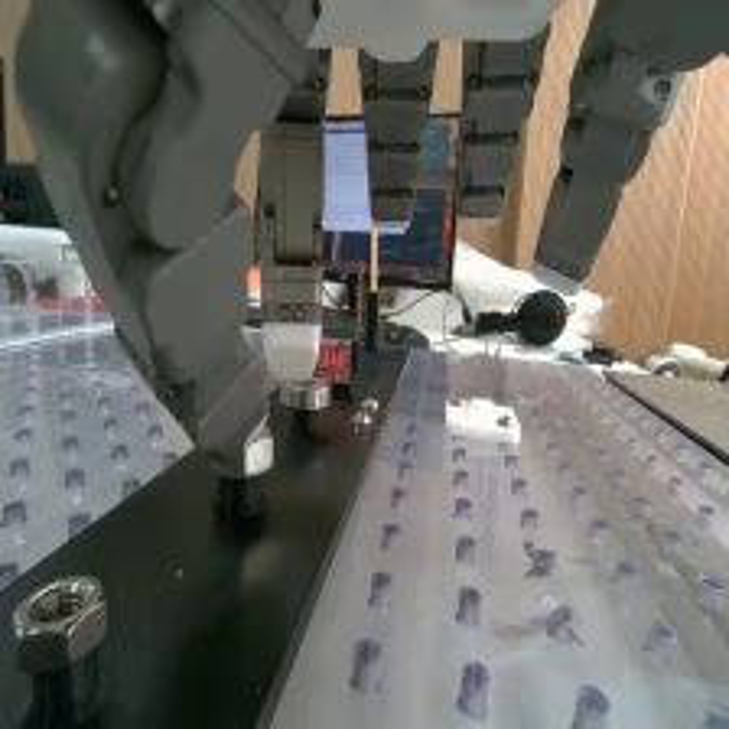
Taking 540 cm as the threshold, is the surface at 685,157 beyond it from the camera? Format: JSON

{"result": false}

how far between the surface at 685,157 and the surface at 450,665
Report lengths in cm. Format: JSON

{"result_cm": 290.9}

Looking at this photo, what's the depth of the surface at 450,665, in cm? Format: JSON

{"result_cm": 10.2}

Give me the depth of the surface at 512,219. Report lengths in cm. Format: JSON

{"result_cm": 260.5}

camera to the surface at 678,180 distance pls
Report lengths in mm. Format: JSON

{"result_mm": 2347}

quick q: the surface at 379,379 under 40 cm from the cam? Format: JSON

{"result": true}

